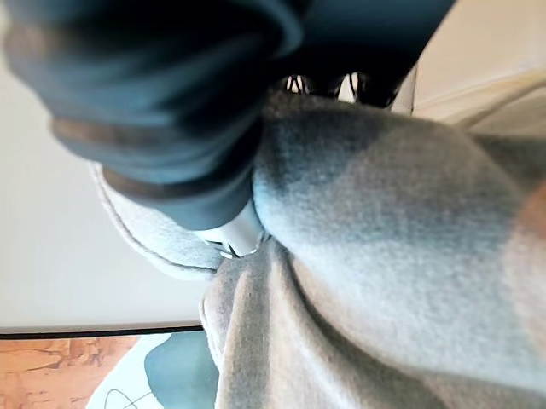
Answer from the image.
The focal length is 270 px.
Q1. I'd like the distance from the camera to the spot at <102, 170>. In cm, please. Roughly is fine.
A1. 8 cm.

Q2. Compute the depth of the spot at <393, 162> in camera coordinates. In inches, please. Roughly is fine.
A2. 3 in.

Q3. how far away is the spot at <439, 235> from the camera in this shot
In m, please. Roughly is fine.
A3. 0.08 m.

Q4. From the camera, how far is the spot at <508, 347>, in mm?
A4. 71 mm.

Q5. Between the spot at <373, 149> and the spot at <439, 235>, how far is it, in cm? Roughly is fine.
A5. 3 cm.

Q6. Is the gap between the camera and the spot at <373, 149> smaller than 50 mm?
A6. No.

